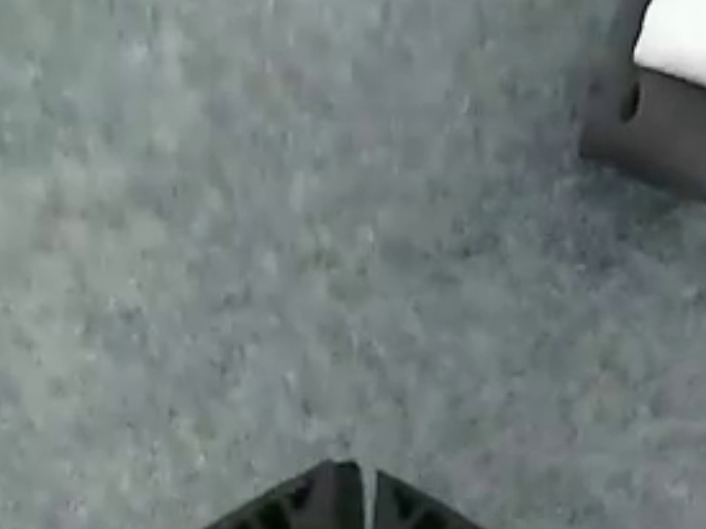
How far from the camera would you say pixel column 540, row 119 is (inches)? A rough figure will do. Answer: Around 12 inches
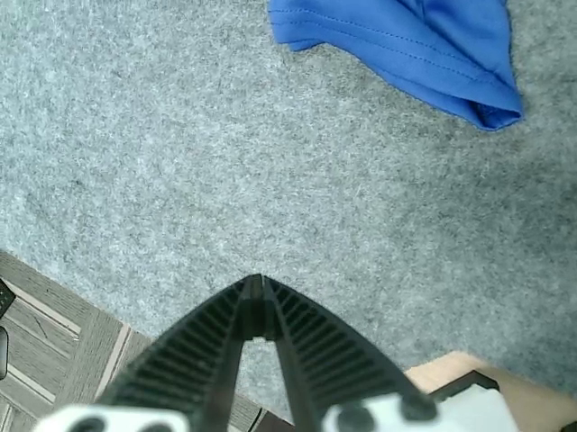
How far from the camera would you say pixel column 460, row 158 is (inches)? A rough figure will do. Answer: Around 9 inches
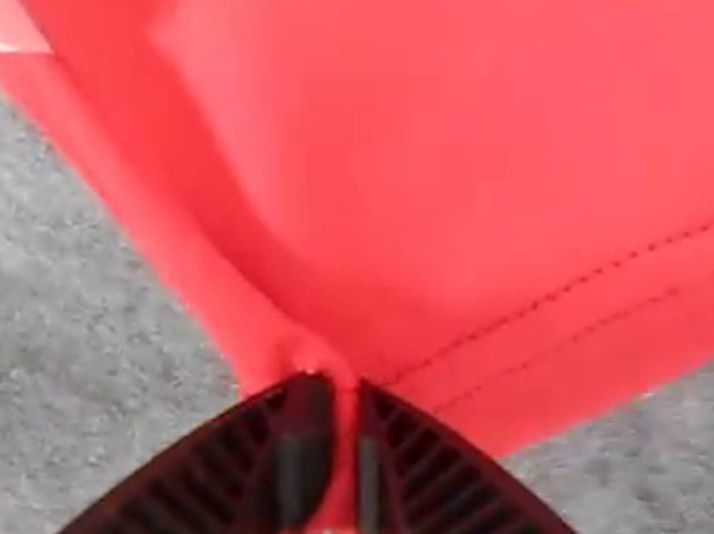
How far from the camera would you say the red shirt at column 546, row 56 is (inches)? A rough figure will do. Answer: Around 5 inches
